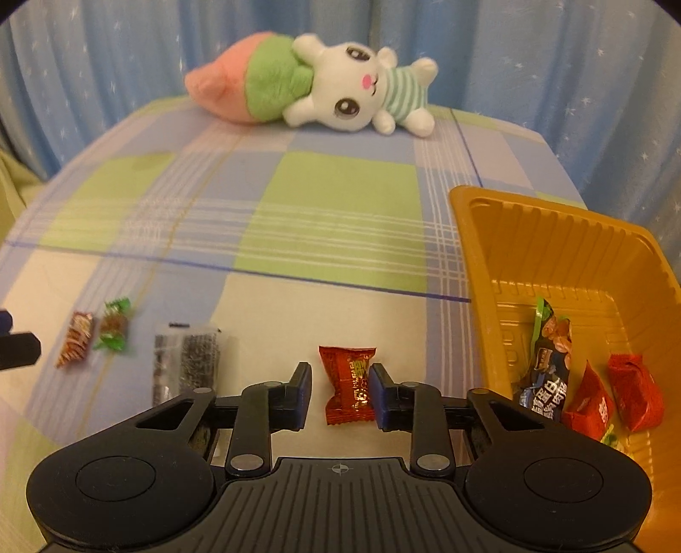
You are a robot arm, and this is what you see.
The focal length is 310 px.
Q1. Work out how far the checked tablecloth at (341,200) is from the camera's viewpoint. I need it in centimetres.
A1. 28.6

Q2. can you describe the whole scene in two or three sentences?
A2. a black two-fingered gripper reaches over a surface covered in a blue, green and white checked cloth, with a red packet between its fingertips and a few other small packets to the left. on the right is a yellow-orange plastic bin with some wrapped snacks in it. a white plush toy with a pink and green end lies at the back, in front of a light blue curtain.

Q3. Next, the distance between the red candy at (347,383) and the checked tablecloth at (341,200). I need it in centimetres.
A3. 17.7

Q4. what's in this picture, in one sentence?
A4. a black robot gripper is lined up with a small red wrapped snack on a checked cloth, with other little packets, a plush toy and a yellow-orange bin around it.

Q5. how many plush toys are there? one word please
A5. one

